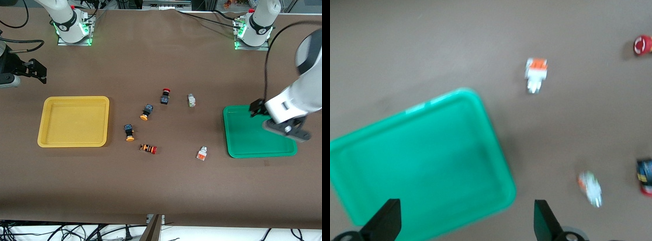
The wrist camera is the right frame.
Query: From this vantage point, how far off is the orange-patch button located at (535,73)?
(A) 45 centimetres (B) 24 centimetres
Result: A
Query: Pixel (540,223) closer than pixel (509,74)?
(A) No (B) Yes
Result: B
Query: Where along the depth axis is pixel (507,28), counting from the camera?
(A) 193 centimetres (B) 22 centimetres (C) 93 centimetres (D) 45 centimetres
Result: D
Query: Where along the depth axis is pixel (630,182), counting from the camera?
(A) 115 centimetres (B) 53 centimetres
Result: B
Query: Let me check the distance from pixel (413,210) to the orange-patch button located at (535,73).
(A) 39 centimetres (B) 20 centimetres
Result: A
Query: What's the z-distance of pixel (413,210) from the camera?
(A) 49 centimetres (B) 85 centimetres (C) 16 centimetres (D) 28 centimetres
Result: A
